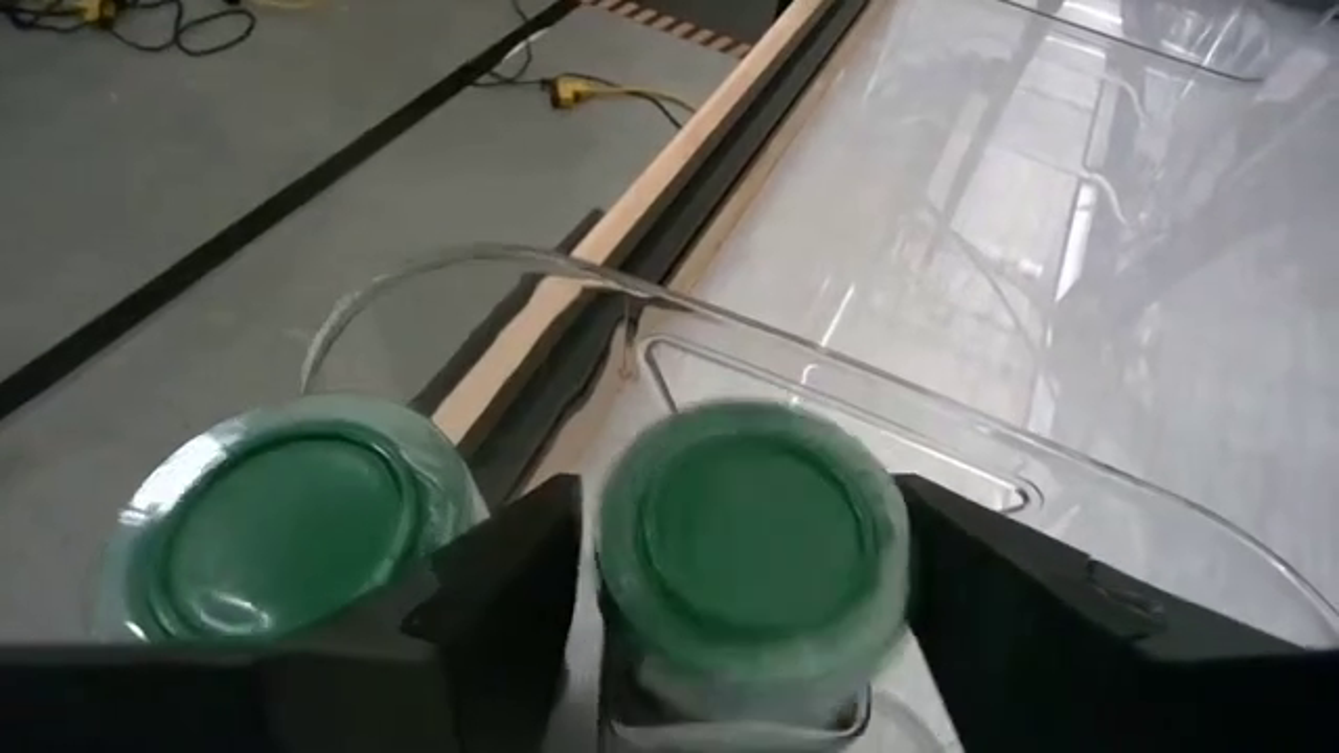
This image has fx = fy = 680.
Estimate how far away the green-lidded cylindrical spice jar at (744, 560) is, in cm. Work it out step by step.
Physical size ≈ 3.9 cm
Endpoints: (597, 551), (908, 572)
Apparent size = √((908 - 597)² + (572 - 551)²) = 312 px
Depth = focal length × physical size / apparent size = 680 × 3.9 / 312 = 8.5 cm
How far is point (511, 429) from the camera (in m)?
0.220
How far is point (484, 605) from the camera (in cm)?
6.5
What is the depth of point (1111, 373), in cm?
27.0
